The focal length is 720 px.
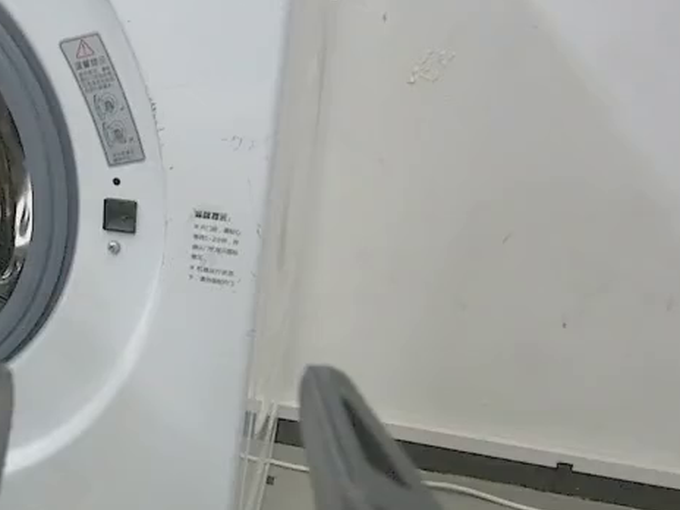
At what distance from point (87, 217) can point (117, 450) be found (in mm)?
168

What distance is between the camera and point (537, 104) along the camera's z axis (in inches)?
36.92

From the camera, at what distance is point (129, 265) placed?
46.5 centimetres

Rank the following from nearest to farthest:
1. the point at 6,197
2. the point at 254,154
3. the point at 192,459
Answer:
the point at 254,154
the point at 192,459
the point at 6,197

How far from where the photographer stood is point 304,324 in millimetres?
1020

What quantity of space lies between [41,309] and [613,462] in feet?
2.758

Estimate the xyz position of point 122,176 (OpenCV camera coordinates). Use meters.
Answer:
(-0.136, -0.052, 0.449)

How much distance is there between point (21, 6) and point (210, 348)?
241mm

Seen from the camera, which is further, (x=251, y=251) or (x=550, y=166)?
(x=550, y=166)

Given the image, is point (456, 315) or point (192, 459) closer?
point (192, 459)

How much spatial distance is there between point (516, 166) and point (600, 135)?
0.091m

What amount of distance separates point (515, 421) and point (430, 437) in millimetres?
110

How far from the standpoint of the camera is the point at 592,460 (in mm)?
1055

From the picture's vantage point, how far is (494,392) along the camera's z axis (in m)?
1.037

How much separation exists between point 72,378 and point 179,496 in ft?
0.379

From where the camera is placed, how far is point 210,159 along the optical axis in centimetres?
42.5

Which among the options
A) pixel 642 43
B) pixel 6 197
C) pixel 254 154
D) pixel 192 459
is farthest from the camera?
pixel 642 43

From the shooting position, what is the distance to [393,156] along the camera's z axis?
0.957 metres

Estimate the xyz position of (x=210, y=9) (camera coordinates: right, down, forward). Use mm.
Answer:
(-71, -134, 404)

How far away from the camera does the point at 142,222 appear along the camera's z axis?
17.96 inches

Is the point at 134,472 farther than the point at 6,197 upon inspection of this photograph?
No

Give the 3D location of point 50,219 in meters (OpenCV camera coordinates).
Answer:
(-0.188, -0.027, 0.456)

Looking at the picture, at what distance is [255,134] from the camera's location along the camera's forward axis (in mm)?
421
